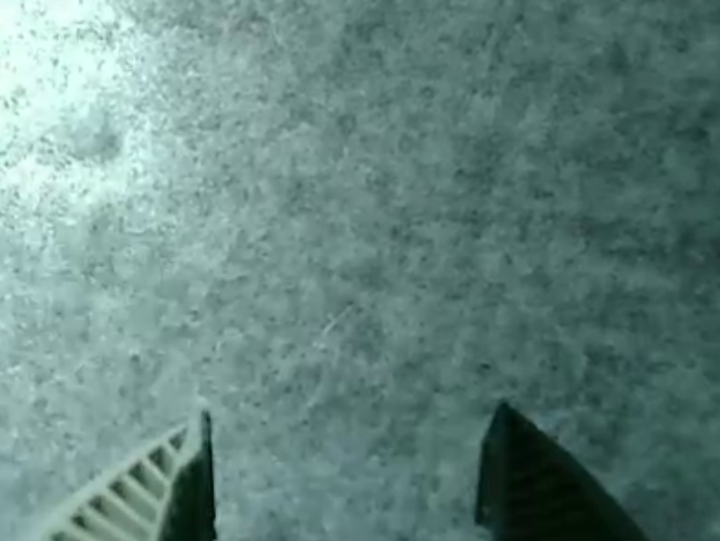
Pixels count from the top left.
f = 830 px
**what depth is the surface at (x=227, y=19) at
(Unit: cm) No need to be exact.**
14

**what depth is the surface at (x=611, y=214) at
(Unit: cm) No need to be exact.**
13

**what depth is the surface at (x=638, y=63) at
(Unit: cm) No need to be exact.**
13

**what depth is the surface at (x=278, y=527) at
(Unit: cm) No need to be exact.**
13

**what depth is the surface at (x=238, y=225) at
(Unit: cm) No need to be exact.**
13

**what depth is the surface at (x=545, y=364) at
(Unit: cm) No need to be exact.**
13

